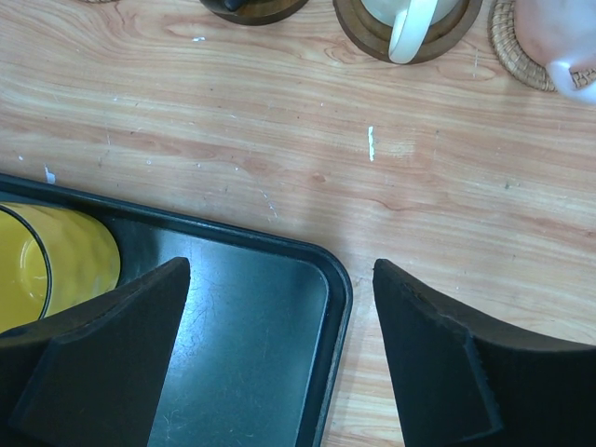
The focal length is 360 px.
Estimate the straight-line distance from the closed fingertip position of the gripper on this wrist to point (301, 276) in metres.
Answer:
0.129

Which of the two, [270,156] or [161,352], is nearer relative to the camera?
[161,352]

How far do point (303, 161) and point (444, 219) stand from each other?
4.56 inches

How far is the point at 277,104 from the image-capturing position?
0.910ft

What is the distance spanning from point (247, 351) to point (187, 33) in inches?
9.87

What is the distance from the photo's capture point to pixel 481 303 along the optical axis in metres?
0.272

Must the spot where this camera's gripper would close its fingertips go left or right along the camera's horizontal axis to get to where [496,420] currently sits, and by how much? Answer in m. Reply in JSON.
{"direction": "right", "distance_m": 0.042}

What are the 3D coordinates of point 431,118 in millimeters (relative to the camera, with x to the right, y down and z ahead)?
(103, -78, 273)

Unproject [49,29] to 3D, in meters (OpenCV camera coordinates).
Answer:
(-0.194, -0.151, 0.283)

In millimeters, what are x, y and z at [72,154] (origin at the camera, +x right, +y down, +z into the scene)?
(-176, -53, 283)

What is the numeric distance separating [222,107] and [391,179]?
0.141m

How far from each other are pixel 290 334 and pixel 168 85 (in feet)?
0.704

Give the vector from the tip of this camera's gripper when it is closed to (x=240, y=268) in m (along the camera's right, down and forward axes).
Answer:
(-0.035, 0.017, 0.128)

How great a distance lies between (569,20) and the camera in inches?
8.37

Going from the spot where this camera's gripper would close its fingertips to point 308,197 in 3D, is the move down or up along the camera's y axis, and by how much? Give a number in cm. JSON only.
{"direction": "up", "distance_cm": 3.7}

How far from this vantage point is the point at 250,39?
278 mm

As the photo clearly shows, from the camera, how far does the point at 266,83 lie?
0.911 ft

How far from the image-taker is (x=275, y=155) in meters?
0.277

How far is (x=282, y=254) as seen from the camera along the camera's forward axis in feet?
0.895

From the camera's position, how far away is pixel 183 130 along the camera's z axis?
0.918 feet

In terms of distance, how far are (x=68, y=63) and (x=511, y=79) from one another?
1.127 ft

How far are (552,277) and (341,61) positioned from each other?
0.751 ft

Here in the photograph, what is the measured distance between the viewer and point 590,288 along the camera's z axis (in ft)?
0.884
